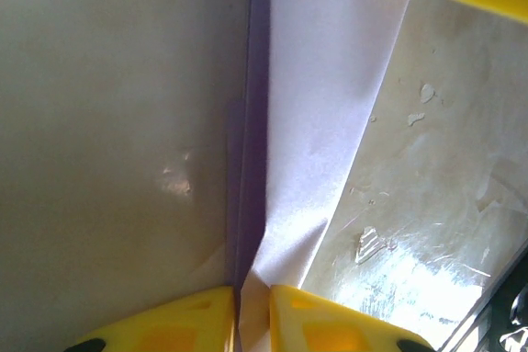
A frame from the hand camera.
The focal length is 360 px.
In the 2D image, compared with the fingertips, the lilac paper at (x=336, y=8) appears higher.
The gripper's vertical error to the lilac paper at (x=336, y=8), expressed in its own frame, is 7 centimetres up.
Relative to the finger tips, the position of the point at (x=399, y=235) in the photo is higher.
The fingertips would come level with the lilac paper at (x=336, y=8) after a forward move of 3 centimetres.
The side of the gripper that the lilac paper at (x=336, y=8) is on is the right.
